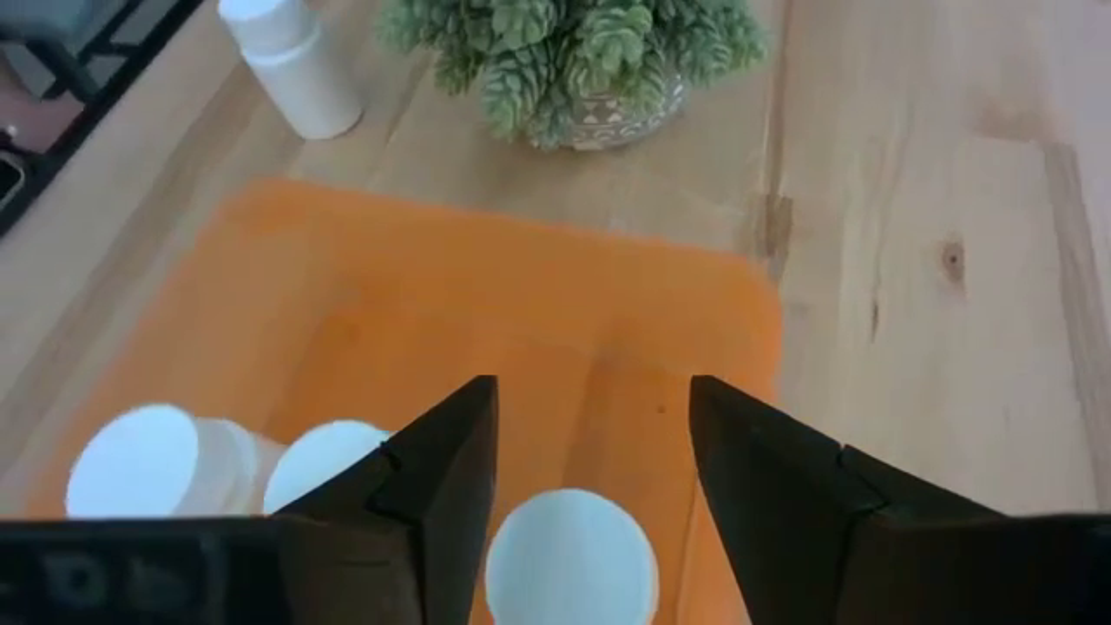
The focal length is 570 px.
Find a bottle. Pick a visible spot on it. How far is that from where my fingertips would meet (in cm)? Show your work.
Where the fingertips would meet: pixel (606, 408), depth ~ 10.9 cm
Bottle: pixel (315, 68), depth ~ 26.6 cm
Forward = object depth - fingertip depth = 26.6 - 10.9 = 15.7 cm
Right of the fingertips ~ -12.3 cm
Down from the fingertips ~ -13.4 cm
Total distance = sqrt(forward**2 + right**2 + down**2) = sqrt(15.7**2 + (-12.3)**2 + (-13.4)**2) = 24.0 cm
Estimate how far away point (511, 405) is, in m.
0.214
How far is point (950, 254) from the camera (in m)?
0.221
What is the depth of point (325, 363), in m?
0.232
